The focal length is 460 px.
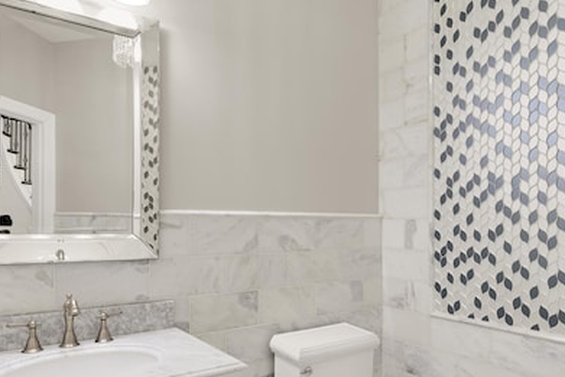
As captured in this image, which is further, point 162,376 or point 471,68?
point 471,68

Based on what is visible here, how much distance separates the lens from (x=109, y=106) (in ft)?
5.84

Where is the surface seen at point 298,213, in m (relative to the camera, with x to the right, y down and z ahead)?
(0.08, 0.12, 2.18)

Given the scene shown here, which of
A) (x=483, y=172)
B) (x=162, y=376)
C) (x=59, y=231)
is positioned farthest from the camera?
(x=483, y=172)

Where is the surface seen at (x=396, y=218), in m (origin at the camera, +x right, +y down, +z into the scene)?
(0.60, 0.16, 2.38)

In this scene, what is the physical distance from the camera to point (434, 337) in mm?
2129

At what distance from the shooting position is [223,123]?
2.00m

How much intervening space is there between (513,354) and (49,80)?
6.78 feet

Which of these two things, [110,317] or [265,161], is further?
[265,161]

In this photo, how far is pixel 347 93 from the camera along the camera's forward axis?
241 cm

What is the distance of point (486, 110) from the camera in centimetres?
199

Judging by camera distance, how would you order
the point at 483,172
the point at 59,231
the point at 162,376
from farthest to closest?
the point at 483,172 → the point at 59,231 → the point at 162,376

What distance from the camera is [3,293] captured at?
1521mm

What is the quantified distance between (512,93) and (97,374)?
1.91 meters

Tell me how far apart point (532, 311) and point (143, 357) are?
1.48 metres

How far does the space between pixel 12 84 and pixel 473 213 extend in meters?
1.86

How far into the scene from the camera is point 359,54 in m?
2.46

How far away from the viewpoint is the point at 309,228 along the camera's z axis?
220 cm

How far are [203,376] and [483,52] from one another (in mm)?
1744

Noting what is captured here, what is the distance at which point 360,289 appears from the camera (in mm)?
2353

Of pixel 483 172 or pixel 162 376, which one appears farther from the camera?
pixel 483 172

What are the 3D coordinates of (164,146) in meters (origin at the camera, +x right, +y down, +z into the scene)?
(-0.47, -0.16, 1.85)

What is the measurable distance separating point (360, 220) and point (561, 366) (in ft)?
3.61
